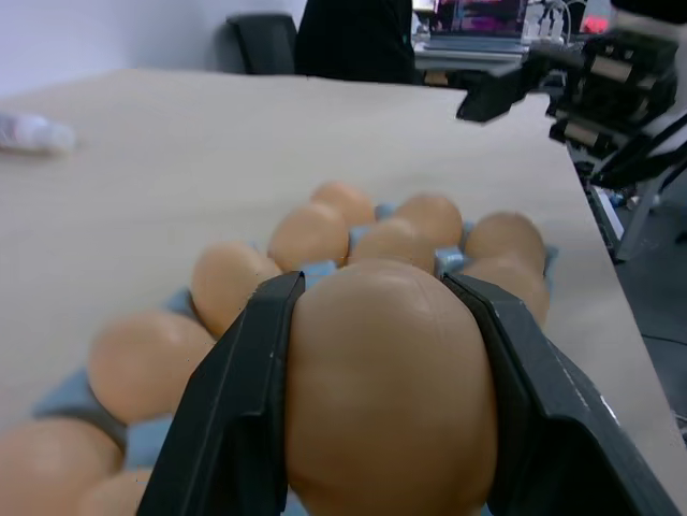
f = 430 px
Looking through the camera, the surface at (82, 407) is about 5.4 in away.
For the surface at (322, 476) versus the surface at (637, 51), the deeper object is the surface at (637, 51).
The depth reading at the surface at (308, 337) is 2.8 in.
